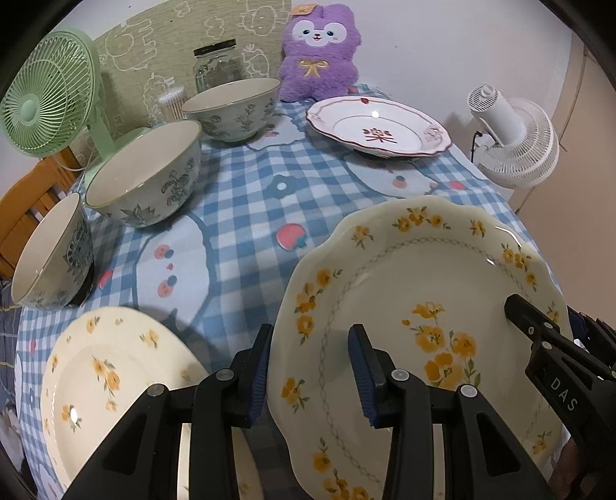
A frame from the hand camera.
Calculate the distance from the spot at <156, 371> to the spot at <447, 194>. Answer in inches. Answer in a sentence.
Answer: It comes to 11 inches.
For this image, determine the depth of the spot at <447, 194>. Answer in inches. Tell me briefly.
Answer: Roughly 8 inches from the viewpoint.
Are the camera and the spot at <300, 117> less than 20 inches apart? Yes or no?
Answer: Yes.
